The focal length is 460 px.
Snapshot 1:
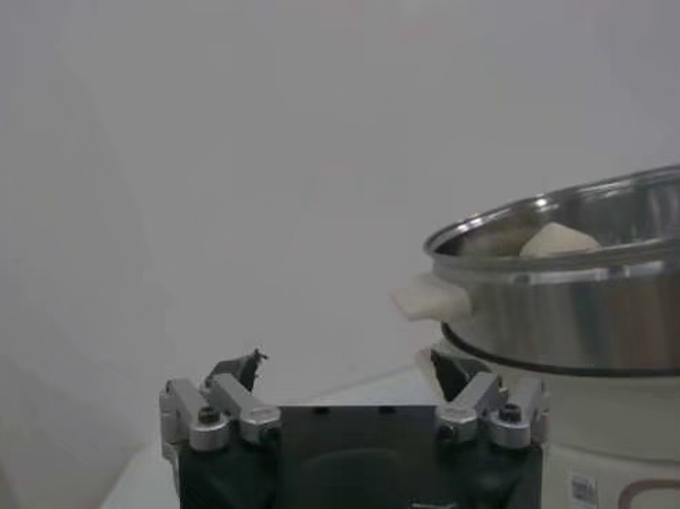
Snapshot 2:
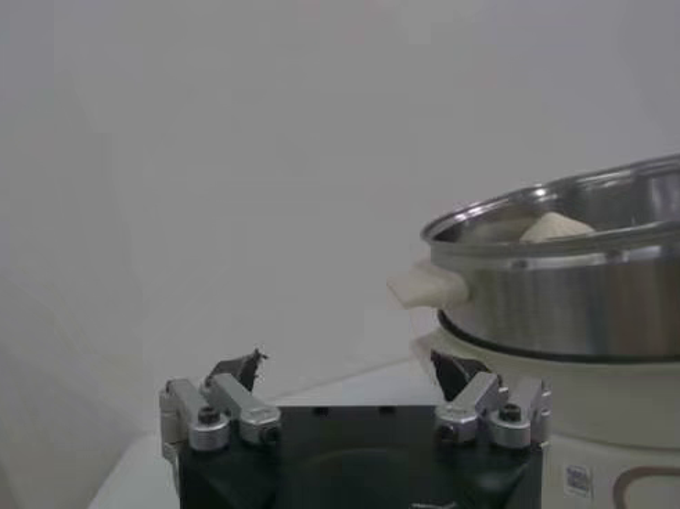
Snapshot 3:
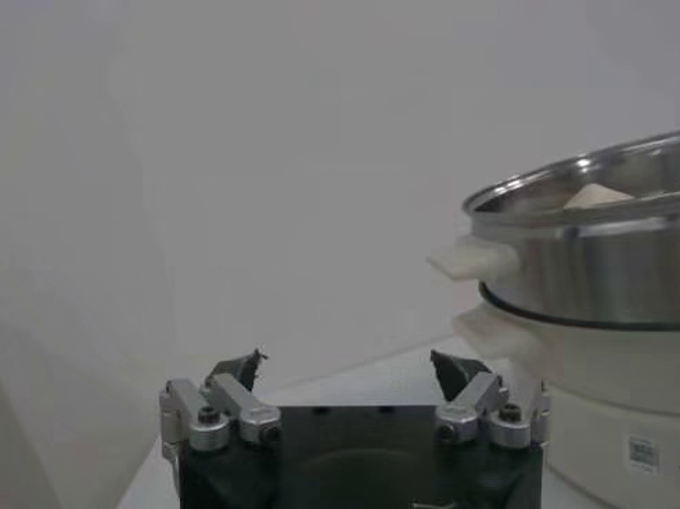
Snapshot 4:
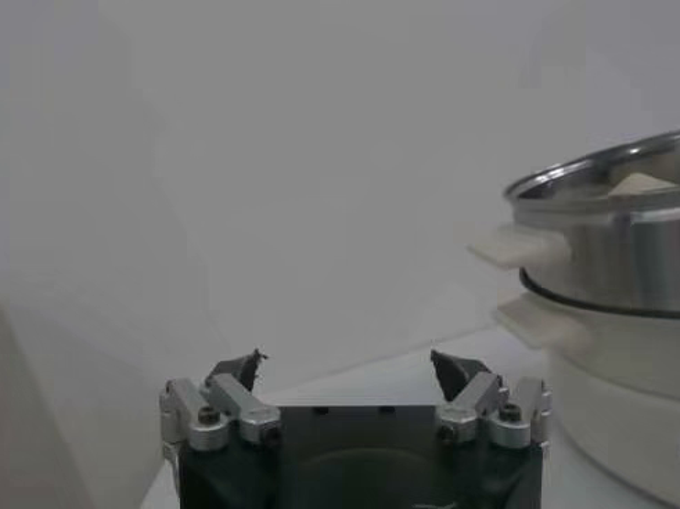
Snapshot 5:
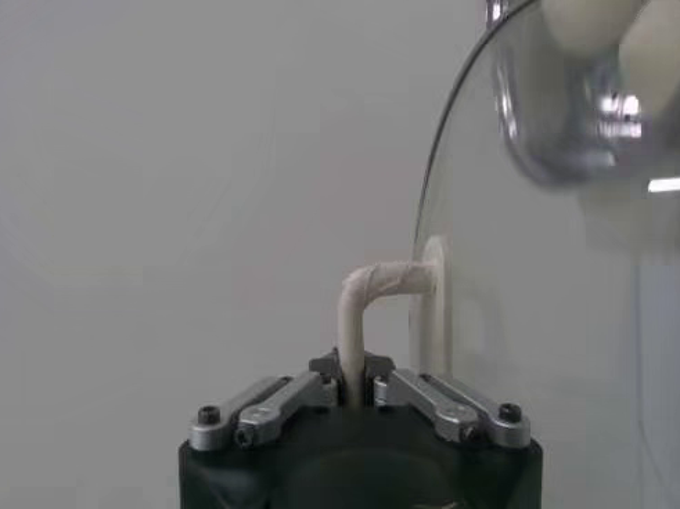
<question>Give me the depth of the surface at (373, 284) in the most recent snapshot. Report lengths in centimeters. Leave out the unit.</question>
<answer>20.5</answer>
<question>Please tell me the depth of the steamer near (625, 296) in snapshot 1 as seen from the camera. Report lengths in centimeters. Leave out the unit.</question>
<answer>24.9</answer>
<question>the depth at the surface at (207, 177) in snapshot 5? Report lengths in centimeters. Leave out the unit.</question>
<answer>52.9</answer>
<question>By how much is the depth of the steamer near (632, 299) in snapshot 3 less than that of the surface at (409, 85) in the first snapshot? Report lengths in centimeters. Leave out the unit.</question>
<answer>35.8</answer>
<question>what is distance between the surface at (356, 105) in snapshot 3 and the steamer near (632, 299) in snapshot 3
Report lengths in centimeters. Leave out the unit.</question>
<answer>43.2</answer>
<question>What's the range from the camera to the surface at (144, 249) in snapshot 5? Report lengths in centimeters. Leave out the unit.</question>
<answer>52.3</answer>
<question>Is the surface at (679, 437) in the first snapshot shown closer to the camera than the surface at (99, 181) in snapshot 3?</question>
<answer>Yep.</answer>
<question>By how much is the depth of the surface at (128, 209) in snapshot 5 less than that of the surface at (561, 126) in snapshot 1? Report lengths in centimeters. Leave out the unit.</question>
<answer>12.7</answer>
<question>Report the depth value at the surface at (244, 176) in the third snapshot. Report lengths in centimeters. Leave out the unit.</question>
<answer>60.6</answer>
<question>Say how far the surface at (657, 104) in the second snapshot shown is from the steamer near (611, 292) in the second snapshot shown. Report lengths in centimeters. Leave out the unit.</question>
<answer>53.8</answer>
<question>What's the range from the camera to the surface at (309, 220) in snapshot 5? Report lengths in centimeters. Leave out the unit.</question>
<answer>53.9</answer>
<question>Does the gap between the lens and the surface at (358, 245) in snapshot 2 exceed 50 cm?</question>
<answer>Yep.</answer>
